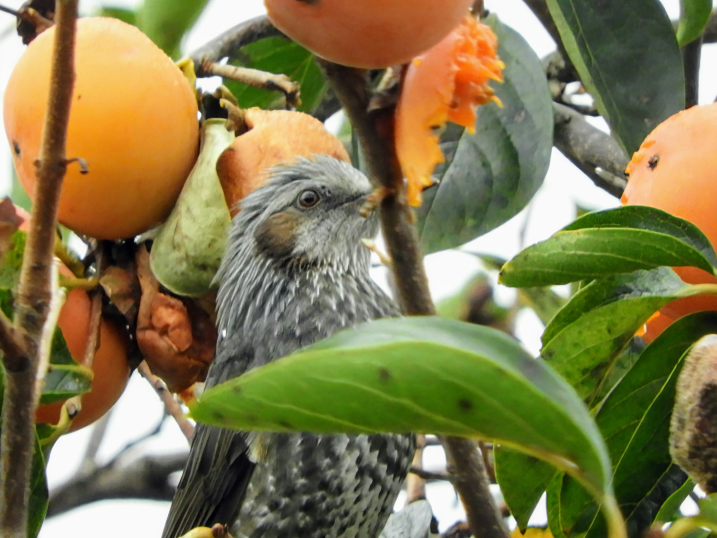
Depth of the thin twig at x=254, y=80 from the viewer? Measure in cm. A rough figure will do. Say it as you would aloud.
Forty-four centimetres
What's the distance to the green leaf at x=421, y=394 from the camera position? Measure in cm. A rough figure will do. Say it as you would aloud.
Twenty-nine centimetres
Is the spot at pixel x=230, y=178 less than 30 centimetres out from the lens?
No
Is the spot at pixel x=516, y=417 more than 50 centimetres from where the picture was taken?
No
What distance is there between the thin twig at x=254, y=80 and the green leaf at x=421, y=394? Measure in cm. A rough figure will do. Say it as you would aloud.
Eighteen centimetres
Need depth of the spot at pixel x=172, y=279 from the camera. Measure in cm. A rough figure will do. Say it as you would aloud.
Forty-two centimetres
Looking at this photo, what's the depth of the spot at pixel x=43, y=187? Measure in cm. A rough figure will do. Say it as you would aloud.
Thirty-three centimetres
